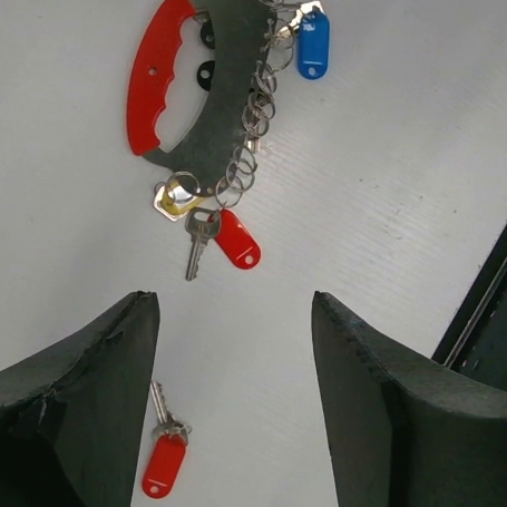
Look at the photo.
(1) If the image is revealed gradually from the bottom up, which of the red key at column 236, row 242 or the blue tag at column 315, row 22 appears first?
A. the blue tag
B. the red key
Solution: B
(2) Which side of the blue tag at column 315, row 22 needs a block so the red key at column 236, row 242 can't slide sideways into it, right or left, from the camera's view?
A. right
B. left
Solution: B
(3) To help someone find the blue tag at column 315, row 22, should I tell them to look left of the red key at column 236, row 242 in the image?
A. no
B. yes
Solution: A
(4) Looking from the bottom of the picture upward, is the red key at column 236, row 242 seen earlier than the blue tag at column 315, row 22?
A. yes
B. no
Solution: A
